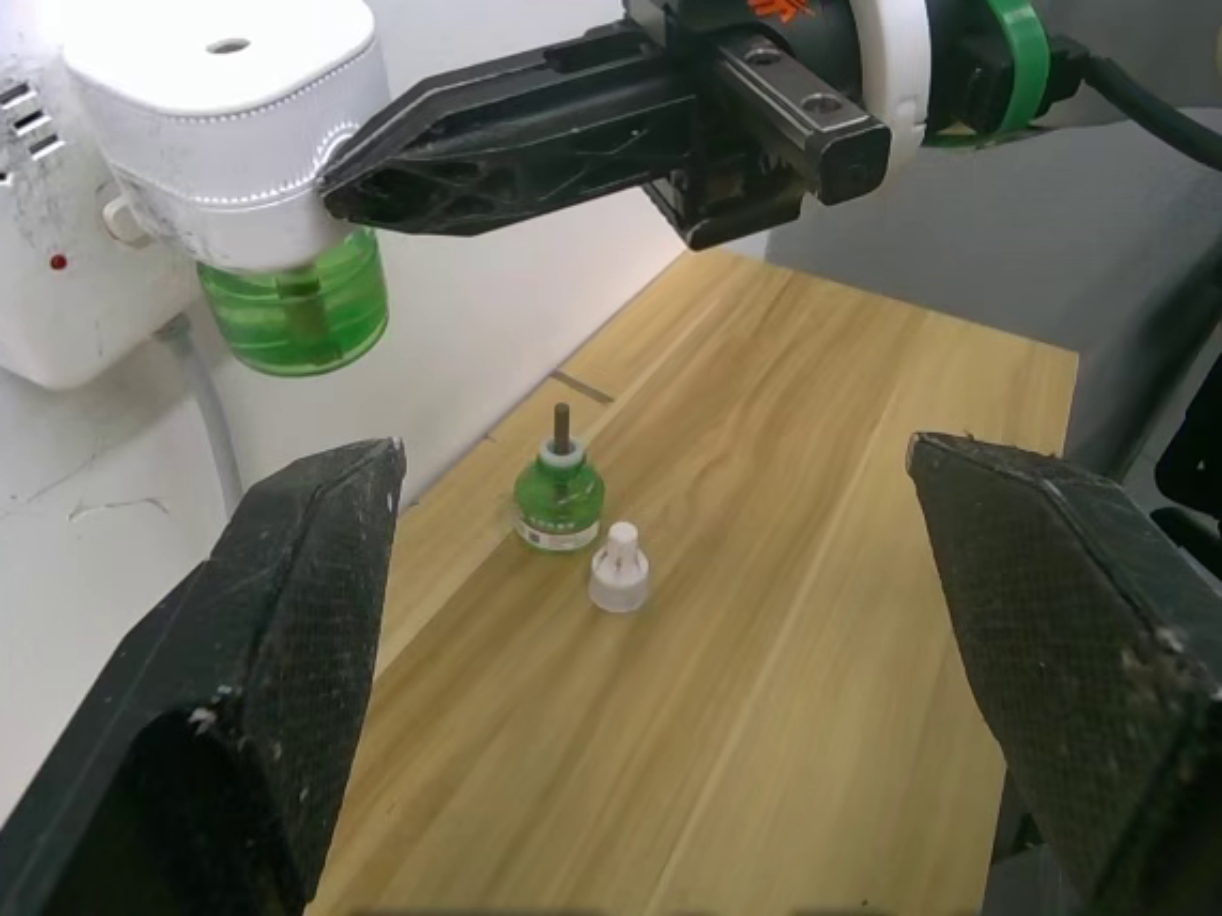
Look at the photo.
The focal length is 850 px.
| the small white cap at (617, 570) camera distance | 379 mm |
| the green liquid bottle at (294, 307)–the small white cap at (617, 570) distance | 224 mm |
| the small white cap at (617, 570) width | 26 mm |
